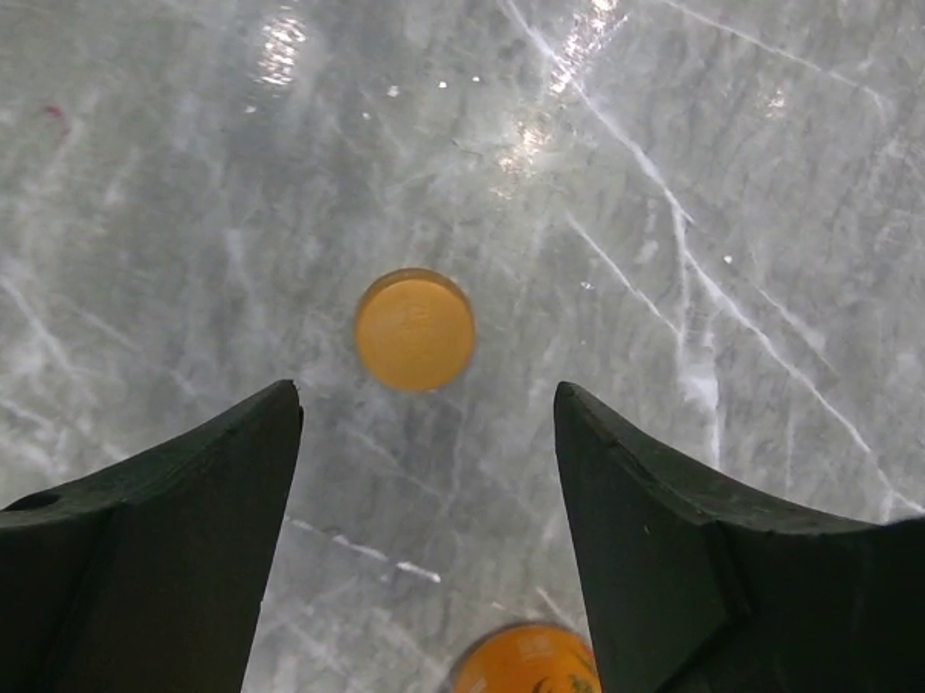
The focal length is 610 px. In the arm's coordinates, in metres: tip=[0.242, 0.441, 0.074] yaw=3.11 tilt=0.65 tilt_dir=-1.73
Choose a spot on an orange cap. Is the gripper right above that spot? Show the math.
Orange cap: at (414, 321)
Where the gripper would land: (417, 342)
Gap right in the image ~ 0.000 m
Gap up in the image ~ 0.007 m
Image right, in the arm's axes = (cos(yaw), sin(yaw)) = (cos(3.11), sin(3.11)) = (-1.000, 0.032)
Image up, in the arm's axes = (-sin(yaw), cos(yaw)) = (-0.032, -1.000)
Move = gap right * image right + gap up * image up = 0.000 * (-1.000, 0.032) + 0.007 * (-0.032, -1.000) = (0.000, -0.007) m
Goal = tip + move = (0.242, 0.441) + (0.000, -0.007) = (0.242, 0.434) m
Length of the move = sqrt(0.000**2 + (-0.007)**2) = 0.007 m
Lined up (within 0.02 m)? 0.007 < 0.02, so yes
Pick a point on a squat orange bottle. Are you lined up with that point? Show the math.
Squat orange bottle: at (528, 658)
Where the gripper would land: (417, 342)
Gap right in the image ~ 0.039 m
Gap up in the image ~ -0.118 m
Image right, in the arm's axes = (cos(yaw), sin(yaw)) = (cos(3.11), sin(3.11)) = (-1.000, 0.032)
Image up, in the arm's axes = (-sin(yaw), cos(yaw)) = (-0.032, -1.000)
Move = gap right * image right + gap up * image up = 0.039 * (-1.000, 0.032) + (-0.118) * (-0.032, -1.000) = (-0.035, 0.119) m
Goal = tip + move = (0.242, 0.441) + (-0.035, 0.119) = (0.207, 0.560) m
Length of the move = sqrt((-0.035)**2 + 0.119**2) = 0.124 m
Lined up (within 0.02 m)? 0.124 >= 0.02, so no
